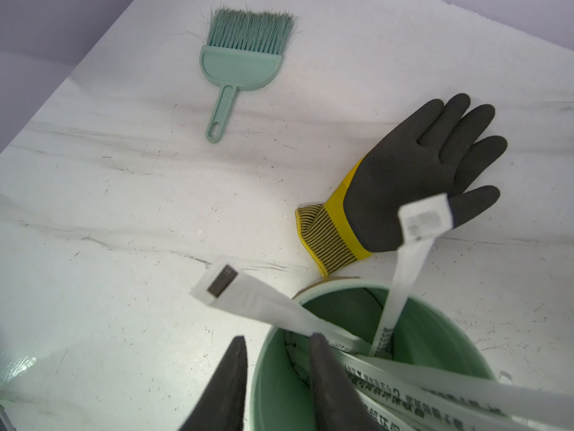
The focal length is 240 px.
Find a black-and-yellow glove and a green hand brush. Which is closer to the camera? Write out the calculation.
Black-and-yellow glove: at (427, 160), depth ≈ 25.1 cm
Green hand brush: at (240, 60), depth ≈ 33.5 cm
Compare the depths: 25.1 < 33.5
Closer to the camera: black-and-yellow glove
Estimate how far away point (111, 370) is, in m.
0.27
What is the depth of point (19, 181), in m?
0.35
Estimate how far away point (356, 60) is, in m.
0.32
